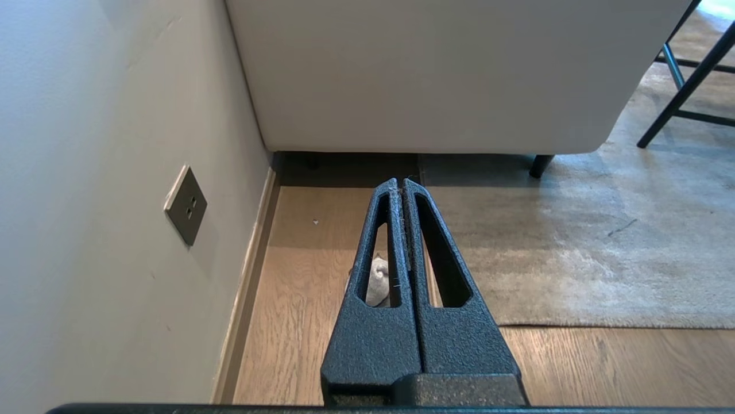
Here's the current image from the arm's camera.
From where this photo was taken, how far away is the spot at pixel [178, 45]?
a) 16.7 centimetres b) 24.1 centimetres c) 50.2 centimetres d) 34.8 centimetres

c) 50.2 centimetres

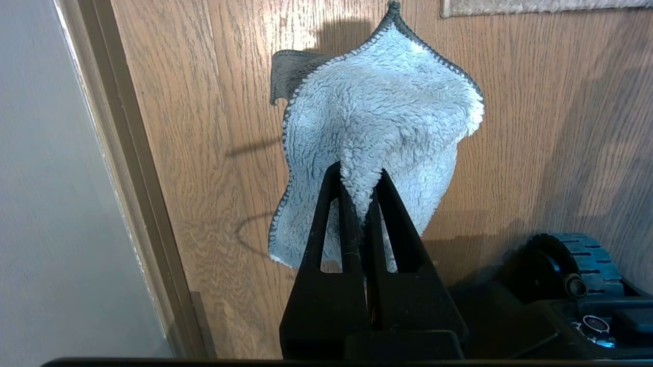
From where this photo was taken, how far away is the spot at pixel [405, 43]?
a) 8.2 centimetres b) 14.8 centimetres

b) 14.8 centimetres

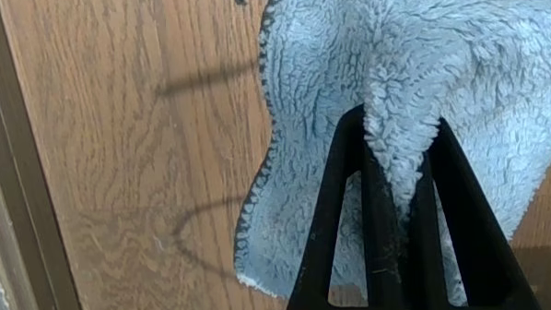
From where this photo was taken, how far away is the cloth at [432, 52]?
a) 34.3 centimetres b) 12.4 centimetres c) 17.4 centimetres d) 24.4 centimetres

b) 12.4 centimetres

